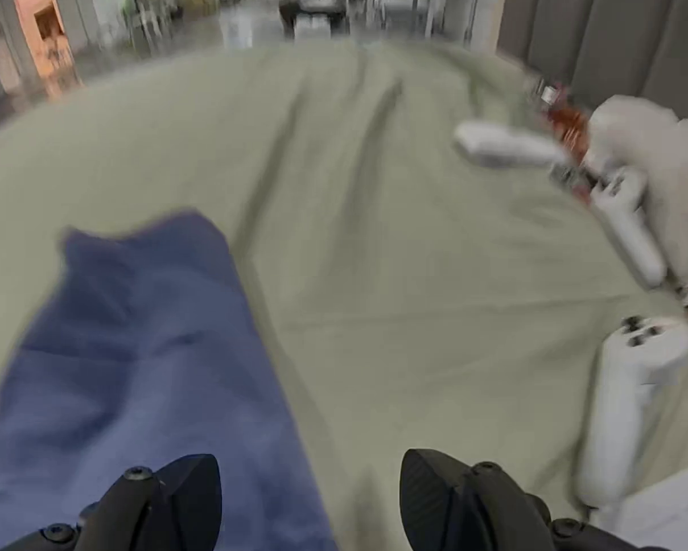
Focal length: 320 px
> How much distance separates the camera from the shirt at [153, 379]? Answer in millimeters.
Roughly 139 mm
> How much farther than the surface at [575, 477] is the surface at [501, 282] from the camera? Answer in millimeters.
Roughly 79 mm
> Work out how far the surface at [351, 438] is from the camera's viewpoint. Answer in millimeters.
Roughly 134 mm
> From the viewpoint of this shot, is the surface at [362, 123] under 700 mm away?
Yep
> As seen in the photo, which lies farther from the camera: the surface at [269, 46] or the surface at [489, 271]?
The surface at [269, 46]
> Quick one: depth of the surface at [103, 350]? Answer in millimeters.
Roughly 145 mm
